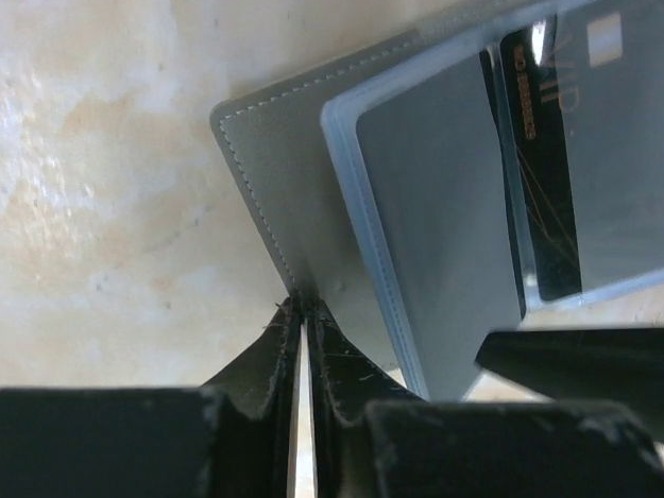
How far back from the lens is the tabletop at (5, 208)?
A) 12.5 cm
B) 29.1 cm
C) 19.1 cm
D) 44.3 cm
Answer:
A) 12.5 cm
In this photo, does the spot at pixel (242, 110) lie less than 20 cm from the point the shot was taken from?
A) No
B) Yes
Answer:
B) Yes
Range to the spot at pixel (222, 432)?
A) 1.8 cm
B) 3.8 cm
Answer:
B) 3.8 cm
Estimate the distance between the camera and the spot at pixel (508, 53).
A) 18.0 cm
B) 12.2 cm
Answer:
B) 12.2 cm
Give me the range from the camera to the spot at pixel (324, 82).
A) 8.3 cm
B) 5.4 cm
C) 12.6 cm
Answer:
C) 12.6 cm
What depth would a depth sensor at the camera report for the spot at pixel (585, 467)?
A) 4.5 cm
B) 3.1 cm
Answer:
B) 3.1 cm
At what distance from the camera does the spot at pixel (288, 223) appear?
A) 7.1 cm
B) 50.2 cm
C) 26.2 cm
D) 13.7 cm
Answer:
D) 13.7 cm
